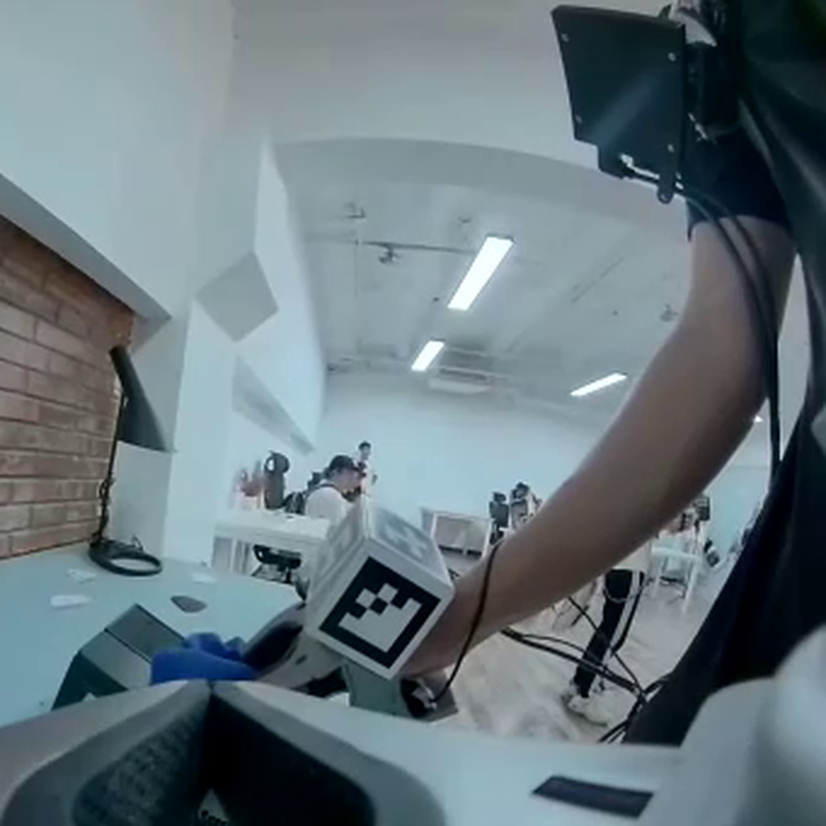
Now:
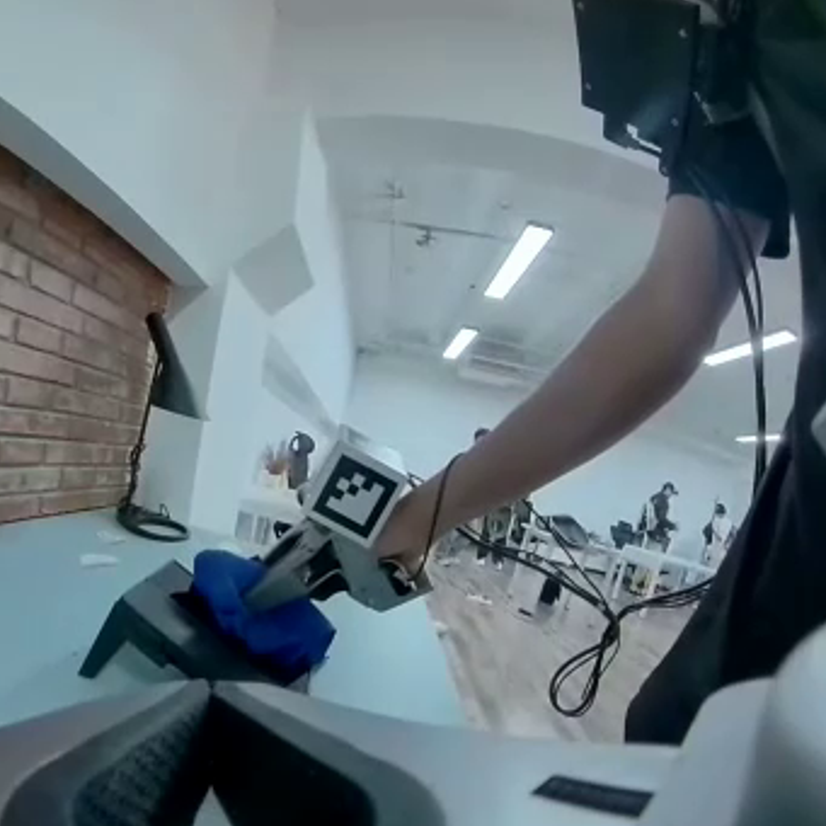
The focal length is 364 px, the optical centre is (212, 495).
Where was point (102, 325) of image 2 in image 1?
[66, 361]
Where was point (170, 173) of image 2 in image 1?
[128, 207]
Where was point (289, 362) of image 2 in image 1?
[259, 384]
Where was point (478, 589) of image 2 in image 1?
hidden
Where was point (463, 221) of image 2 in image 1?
[425, 237]
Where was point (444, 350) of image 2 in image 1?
[412, 362]
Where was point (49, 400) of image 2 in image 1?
[14, 439]
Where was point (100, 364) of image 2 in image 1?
[65, 399]
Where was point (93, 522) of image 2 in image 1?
[64, 559]
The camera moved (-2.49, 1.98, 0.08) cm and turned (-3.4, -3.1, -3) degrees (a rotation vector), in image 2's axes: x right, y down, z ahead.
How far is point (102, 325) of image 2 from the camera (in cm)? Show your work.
Same point in image 1: (66, 361)
Lens distortion: too large to triangulate
Depth by eye ≈ 81.4 cm
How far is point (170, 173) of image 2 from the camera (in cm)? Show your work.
Same point in image 1: (128, 207)
Lens distortion: too large to triangulate
Depth by eye ≈ 67.3 cm
